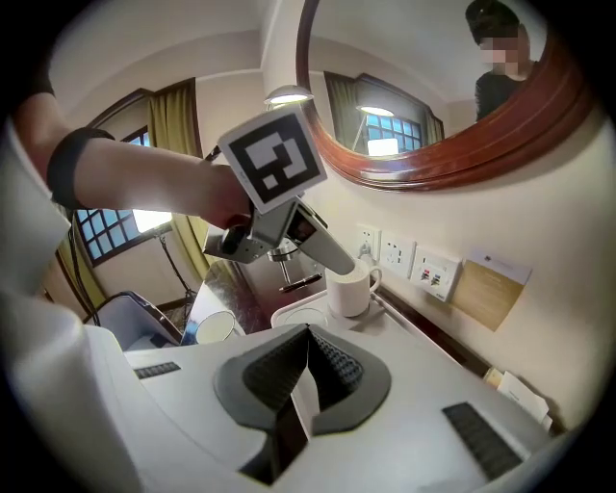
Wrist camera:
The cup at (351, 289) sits 235 millimetres from the camera.
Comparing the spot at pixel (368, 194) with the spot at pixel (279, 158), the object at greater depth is the spot at pixel (368, 194).
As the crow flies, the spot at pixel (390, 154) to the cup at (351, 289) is 263 millimetres.
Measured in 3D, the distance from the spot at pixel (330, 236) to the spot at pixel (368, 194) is 268 millimetres.
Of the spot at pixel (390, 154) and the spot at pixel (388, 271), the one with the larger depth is the spot at pixel (388, 271).
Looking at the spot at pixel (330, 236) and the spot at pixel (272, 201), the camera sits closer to the spot at pixel (272, 201).
